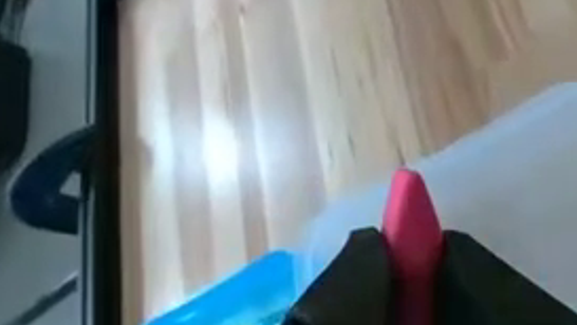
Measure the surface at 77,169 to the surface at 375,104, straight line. 0.268 m
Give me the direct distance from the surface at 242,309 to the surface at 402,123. 0.118 m
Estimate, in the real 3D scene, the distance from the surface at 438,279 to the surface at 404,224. 0.010 m
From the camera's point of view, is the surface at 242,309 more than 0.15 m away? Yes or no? yes
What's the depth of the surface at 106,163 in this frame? 0.483 m
